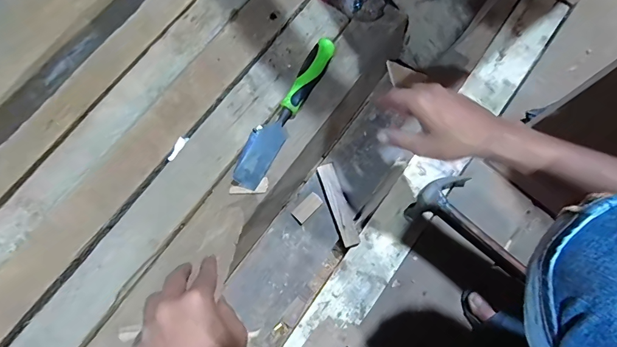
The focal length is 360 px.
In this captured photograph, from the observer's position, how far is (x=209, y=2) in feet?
1.972

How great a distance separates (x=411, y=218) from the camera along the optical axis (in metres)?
0.638

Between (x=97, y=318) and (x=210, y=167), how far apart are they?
0.849ft

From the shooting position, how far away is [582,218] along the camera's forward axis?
0.805ft

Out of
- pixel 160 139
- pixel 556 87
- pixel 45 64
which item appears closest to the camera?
pixel 160 139

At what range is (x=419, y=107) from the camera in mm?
441

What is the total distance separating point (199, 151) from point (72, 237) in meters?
0.218

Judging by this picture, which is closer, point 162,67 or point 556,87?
point 162,67

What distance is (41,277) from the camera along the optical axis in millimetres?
518

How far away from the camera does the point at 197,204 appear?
1.785 ft

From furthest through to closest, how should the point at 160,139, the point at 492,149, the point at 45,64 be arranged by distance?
the point at 45,64 → the point at 160,139 → the point at 492,149

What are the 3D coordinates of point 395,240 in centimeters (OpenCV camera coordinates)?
(15.2, 11.6, 63.6)

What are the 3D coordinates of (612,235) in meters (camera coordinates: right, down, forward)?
(0.185, 0.038, 0.223)

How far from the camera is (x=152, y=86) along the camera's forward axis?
575 mm

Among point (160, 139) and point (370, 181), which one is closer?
point (160, 139)

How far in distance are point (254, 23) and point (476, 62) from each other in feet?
1.431

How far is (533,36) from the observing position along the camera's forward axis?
72.3 centimetres

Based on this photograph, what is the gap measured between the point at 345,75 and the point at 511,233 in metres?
0.405

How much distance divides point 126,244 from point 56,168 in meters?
0.164

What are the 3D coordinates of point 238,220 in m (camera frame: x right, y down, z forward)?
(-0.094, 0.064, 0.492)

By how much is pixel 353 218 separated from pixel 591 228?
16.63 inches

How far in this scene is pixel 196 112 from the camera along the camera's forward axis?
56.5 cm
